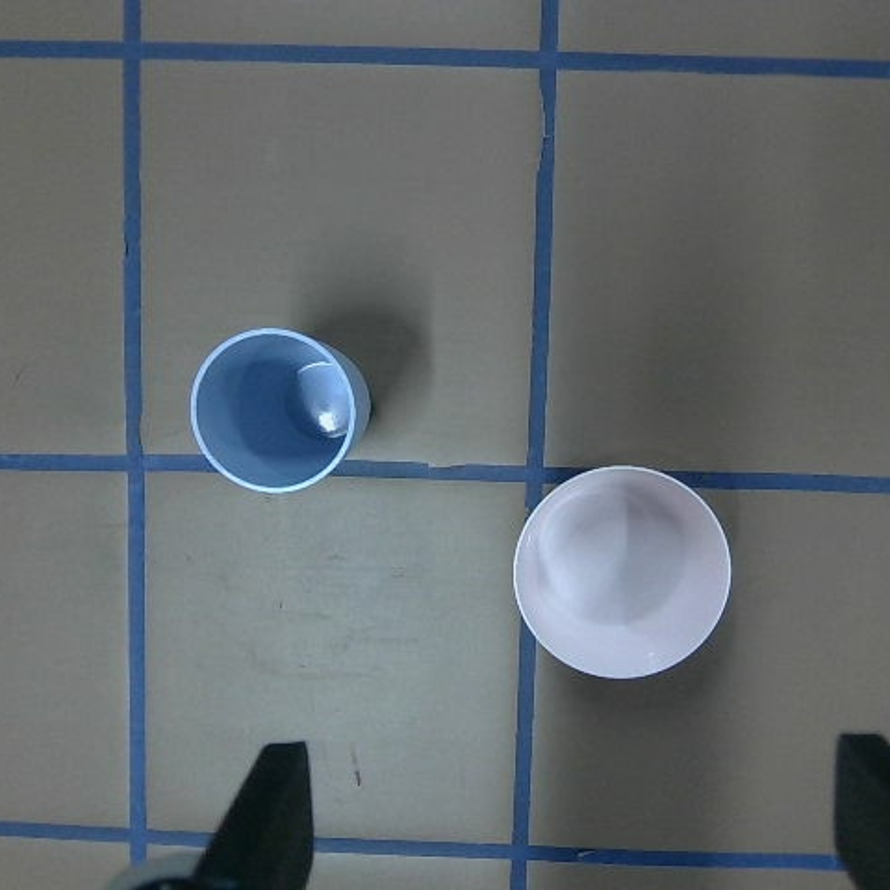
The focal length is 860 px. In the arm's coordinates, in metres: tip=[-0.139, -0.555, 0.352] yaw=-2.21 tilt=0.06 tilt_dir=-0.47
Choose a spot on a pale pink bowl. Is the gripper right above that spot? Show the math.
Pale pink bowl: pixel (622, 572)
Where the gripper would land: (533, 522)
Error right in the image ≈ 0.053 m
Error up in the image ≈ -0.036 m
Image right, in the arm's axes = (cos(yaw), sin(yaw)) = (cos(-2.21), sin(-2.21)) = (-0.597, -0.803)
Image up, in the arm's axes = (-sin(yaw), cos(yaw)) = (0.803, -0.597)
Move = error right × image right + error up × image up = 0.053 × (-0.597, -0.803) + (-0.036) × (0.803, -0.597) = (-0.061, -0.021) m
Target = tip + move = (-0.139, -0.555) + (-0.061, -0.021) = (-0.200, -0.576) m
Distance to move = √((-0.061)² + (-0.021)²) = 0.065 m
Lined up (within 0.02 m)? 0.065 ≥ 0.02, so no
